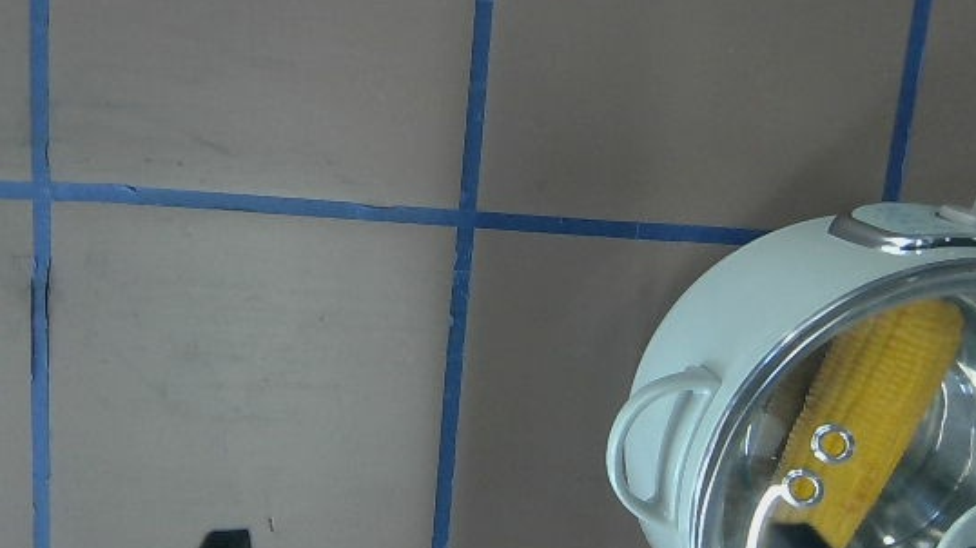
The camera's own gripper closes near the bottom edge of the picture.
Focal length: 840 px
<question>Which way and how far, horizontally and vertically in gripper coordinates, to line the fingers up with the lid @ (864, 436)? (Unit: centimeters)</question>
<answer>Right by 19.3 cm; down by 6.0 cm</answer>
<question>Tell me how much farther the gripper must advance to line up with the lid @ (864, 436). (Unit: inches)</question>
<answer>Approximately 9.3 in</answer>
